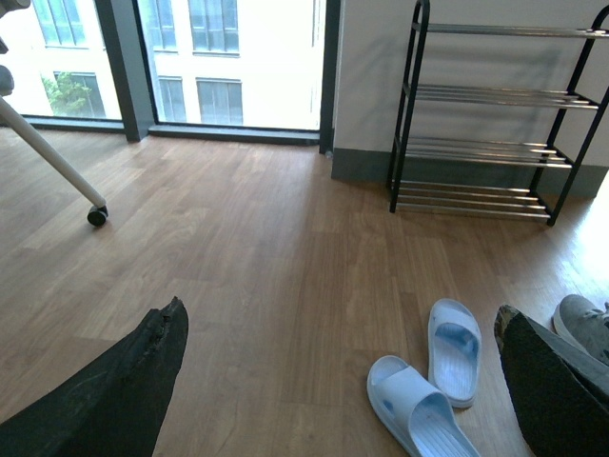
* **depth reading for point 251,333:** 74.0 cm
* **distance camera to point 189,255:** 95.1 cm
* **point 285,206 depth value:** 118.3 cm
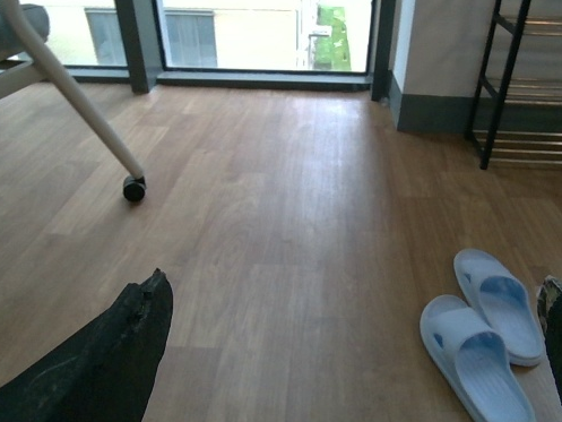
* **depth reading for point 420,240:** 88.2 cm
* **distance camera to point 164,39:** 177.9 cm
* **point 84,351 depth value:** 7.5 cm
